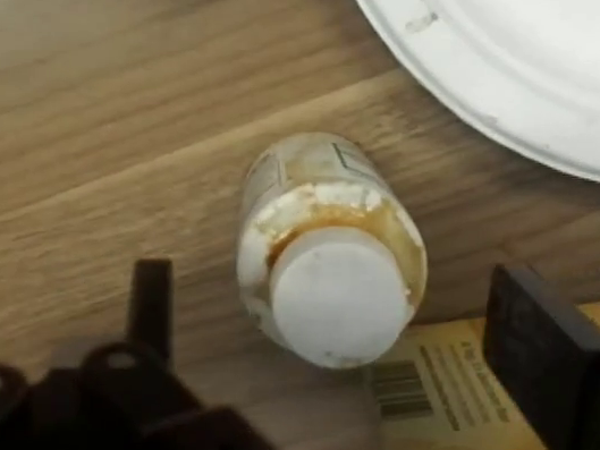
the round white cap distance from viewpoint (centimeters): 16
